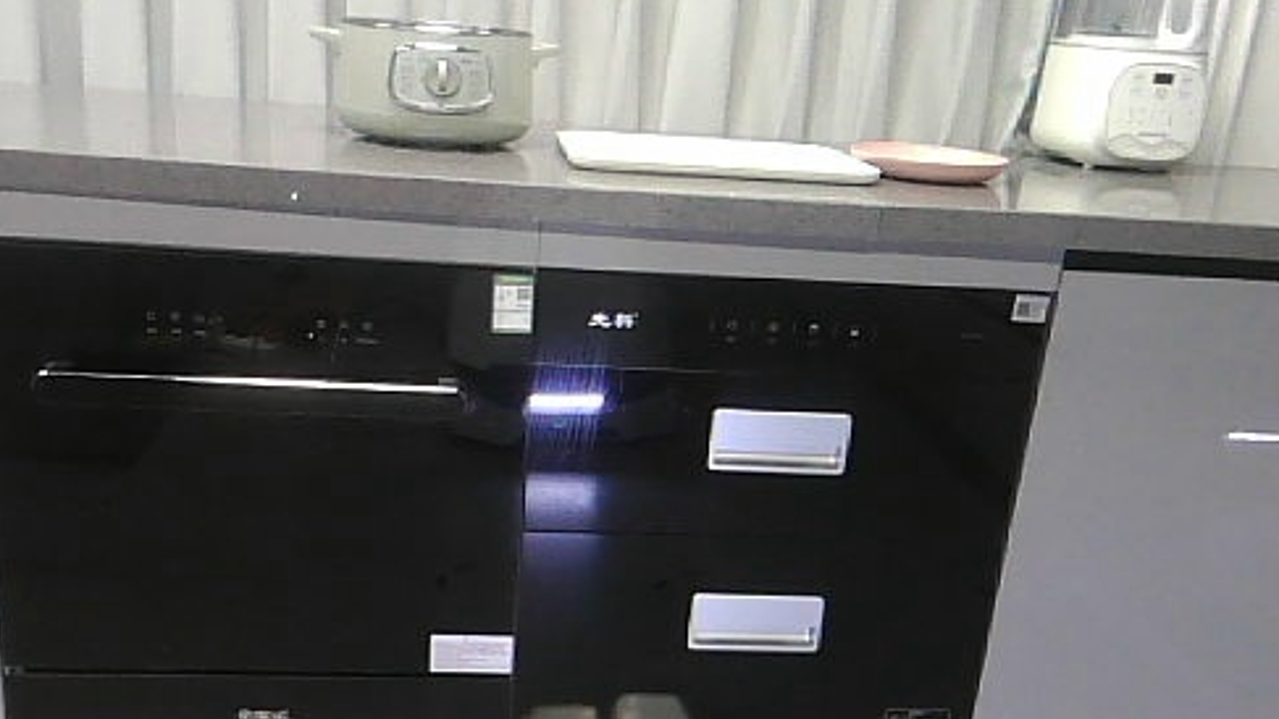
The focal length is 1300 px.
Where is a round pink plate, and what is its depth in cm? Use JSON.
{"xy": [933, 164], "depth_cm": 155.4}
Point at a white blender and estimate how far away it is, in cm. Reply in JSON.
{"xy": [1130, 43], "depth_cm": 179.5}
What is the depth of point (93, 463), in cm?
140.9
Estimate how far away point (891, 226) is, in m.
1.398
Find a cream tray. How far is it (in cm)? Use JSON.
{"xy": [718, 158], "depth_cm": 162.5}
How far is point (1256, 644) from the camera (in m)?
1.690
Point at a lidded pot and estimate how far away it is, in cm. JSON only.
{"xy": [437, 85], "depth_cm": 148.0}
